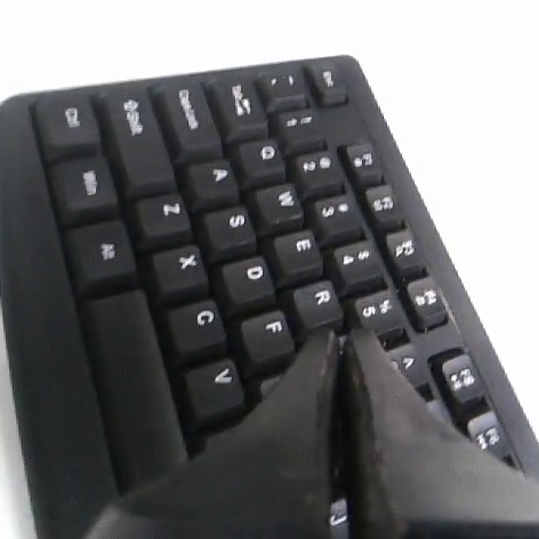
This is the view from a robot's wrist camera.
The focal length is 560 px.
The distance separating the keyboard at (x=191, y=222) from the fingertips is 9 centimeters.
